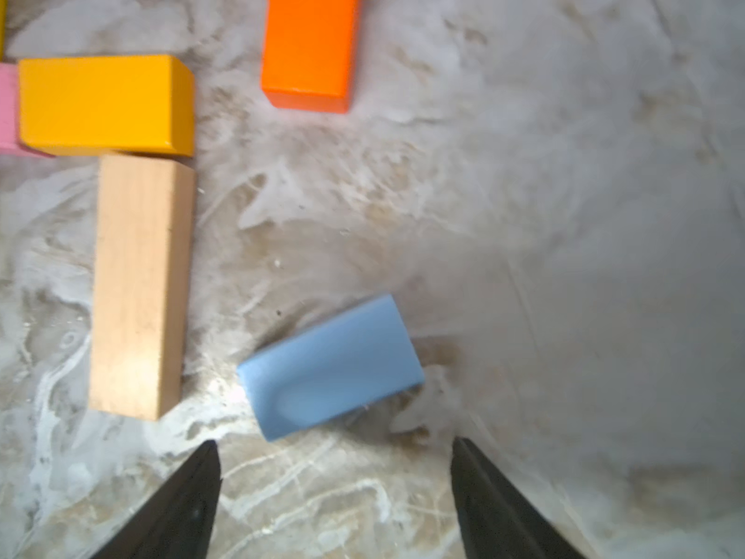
Determine the lateral and vertical displacement of the end effector required to align it with the tan block @ (140, 286) in the gripper's frame. Use centimetres.

left 7.3; up 3.4

In the gripper's frame, what is the left/right and up/down move toward the pale blue block @ (330, 361) (centimetres)?

left 0.3; up 1.6

How far ahead of the fingertips is the tan block @ (140, 286), measured along the gripper's pointing direction (centimetres)?

3.8

How far ahead along the tool axis is the pale blue block @ (330, 361) from the TCP (centimetres)?

2.1

